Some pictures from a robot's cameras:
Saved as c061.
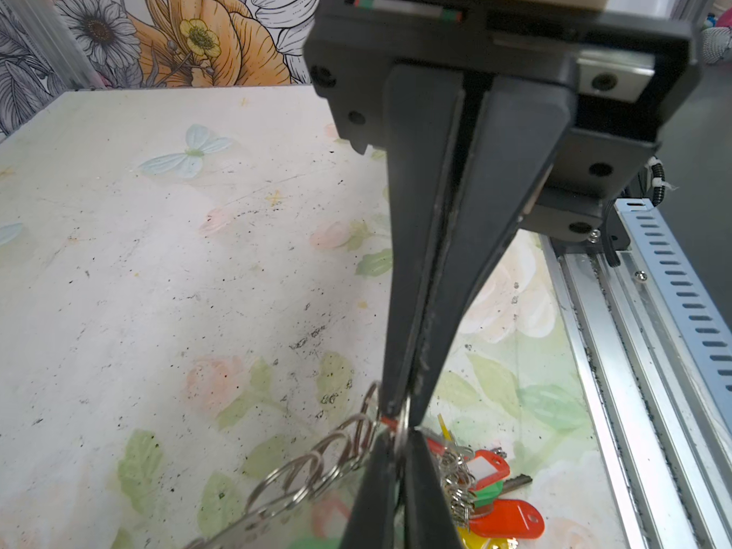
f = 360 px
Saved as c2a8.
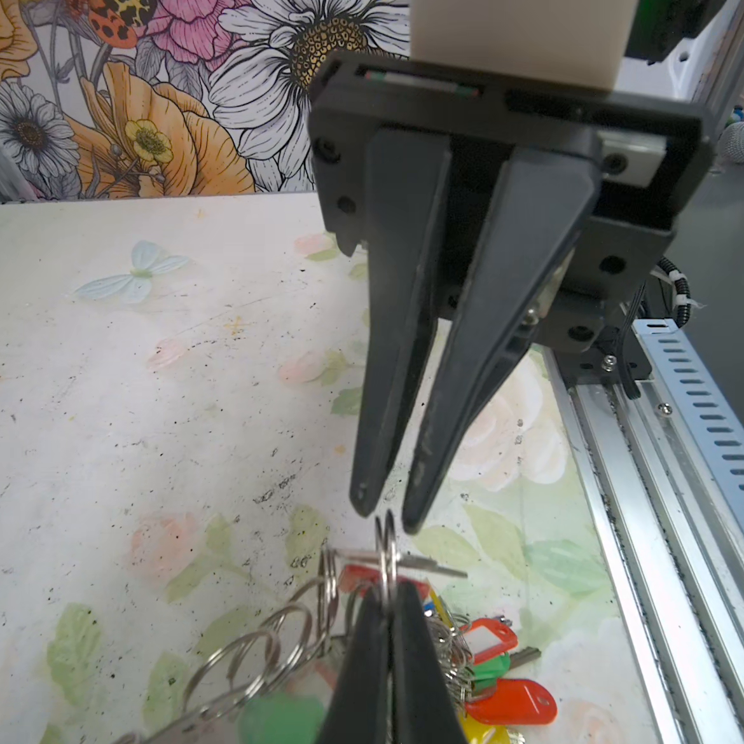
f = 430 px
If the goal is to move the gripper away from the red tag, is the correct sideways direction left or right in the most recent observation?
left
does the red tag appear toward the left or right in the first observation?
right
